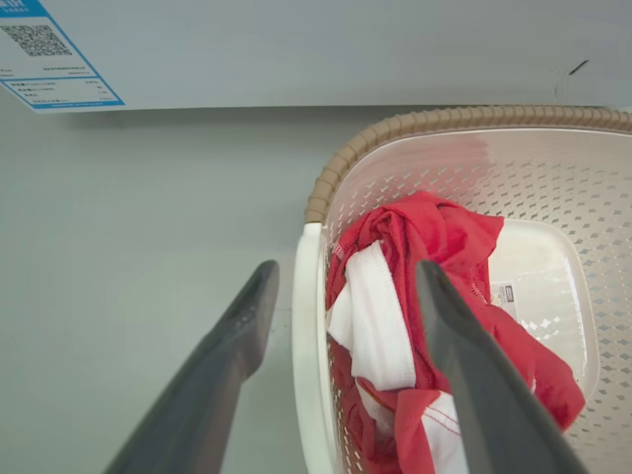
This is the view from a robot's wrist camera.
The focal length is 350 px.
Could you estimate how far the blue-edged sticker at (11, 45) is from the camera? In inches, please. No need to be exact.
Roughly 9 in from the viewpoint.
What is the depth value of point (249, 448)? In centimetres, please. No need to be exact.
25 cm from the camera.
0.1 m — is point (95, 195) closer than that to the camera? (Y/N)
N
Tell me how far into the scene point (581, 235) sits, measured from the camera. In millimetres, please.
It's roughly 282 mm from the lens.
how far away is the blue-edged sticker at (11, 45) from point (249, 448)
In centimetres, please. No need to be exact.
Around 31 cm, point to point.
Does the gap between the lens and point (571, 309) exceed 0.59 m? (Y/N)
N
